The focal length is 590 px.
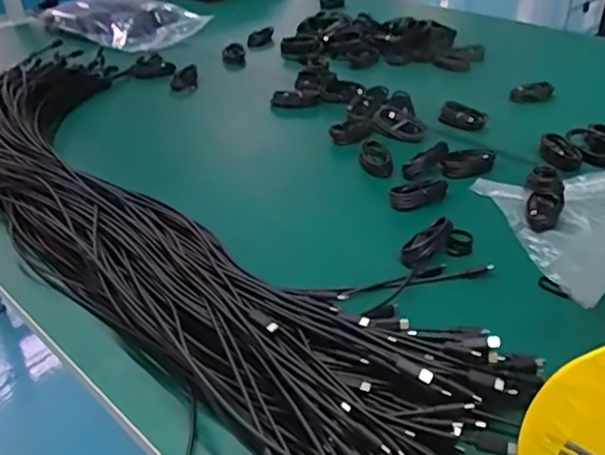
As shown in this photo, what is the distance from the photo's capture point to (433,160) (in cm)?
76.7

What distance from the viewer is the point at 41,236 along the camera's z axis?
0.630 m

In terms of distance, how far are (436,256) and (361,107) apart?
36.0 centimetres

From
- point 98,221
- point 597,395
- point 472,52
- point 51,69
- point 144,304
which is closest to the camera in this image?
point 597,395

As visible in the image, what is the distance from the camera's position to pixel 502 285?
587 mm

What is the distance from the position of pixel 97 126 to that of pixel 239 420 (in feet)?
2.096

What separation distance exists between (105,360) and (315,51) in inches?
30.08

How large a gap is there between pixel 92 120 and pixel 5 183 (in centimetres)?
26.6

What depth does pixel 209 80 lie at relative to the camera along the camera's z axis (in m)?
1.044

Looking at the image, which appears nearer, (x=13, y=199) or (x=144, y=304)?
(x=144, y=304)

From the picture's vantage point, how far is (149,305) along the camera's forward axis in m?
0.506

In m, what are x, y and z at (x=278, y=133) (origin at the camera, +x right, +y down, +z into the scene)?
(-0.039, -0.149, 0.946)

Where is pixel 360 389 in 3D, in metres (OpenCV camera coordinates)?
(0.044, 0.121, 0.444)

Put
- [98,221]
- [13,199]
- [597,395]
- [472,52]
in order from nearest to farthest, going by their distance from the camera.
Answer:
[597,395], [98,221], [13,199], [472,52]

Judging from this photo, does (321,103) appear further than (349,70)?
No

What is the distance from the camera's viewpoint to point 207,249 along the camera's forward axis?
567mm

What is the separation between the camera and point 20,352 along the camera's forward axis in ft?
4.674

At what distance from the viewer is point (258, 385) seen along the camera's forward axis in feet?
1.478

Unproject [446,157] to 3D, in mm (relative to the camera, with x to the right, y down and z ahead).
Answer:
(187, -90, 770)

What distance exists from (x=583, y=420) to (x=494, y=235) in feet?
1.409

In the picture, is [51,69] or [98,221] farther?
[51,69]

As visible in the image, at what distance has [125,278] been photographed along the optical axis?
1.761ft

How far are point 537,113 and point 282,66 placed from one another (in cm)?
48.4
